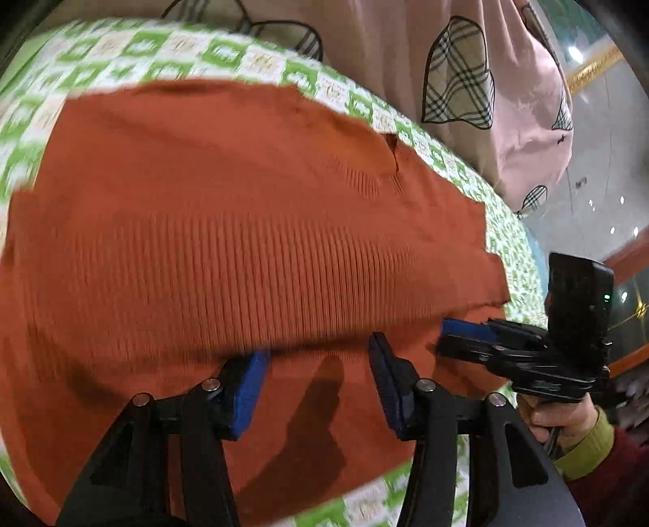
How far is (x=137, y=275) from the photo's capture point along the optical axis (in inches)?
2.87

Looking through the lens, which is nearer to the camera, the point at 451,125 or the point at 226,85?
the point at 226,85

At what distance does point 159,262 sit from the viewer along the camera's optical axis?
0.253 ft

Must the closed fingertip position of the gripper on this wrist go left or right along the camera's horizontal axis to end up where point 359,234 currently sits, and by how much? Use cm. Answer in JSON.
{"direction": "right", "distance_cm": 2.0}

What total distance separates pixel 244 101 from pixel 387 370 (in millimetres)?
197

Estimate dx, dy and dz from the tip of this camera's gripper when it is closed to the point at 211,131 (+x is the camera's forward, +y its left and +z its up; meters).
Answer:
(0.003, 0.070, 0.127)

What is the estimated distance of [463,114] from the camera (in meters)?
0.301

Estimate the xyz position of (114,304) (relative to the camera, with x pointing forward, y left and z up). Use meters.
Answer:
(0.067, 0.074, -0.011)

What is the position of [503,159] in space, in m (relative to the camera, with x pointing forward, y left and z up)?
(0.398, -0.405, 0.248)

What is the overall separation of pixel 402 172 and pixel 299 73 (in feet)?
0.493

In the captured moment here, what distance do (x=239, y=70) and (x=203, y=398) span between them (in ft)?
0.788

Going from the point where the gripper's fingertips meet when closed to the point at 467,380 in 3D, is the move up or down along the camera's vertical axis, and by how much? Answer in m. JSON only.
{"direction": "down", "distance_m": 0.066}

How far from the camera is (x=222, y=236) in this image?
0.089 metres

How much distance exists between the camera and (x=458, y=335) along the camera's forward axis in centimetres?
16.6

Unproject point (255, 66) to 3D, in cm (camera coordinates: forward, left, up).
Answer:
(16.7, 5.9, 19.0)

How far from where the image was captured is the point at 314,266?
0.105 metres

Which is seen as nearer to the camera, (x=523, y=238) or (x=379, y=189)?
(x=379, y=189)

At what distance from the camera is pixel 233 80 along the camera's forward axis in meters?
0.148

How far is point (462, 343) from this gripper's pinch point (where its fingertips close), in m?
0.115

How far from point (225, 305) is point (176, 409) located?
1.69 inches

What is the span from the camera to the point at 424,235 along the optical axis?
23.2 cm

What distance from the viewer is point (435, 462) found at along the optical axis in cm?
4.3

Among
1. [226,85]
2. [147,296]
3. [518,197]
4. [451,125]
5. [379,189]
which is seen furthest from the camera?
[518,197]

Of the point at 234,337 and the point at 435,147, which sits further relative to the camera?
the point at 435,147

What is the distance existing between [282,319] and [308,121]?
0.542 ft

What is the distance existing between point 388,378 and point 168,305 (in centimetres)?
8.5

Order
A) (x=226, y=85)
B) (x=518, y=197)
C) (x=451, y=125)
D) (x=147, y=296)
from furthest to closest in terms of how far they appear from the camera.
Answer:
1. (x=518, y=197)
2. (x=451, y=125)
3. (x=226, y=85)
4. (x=147, y=296)
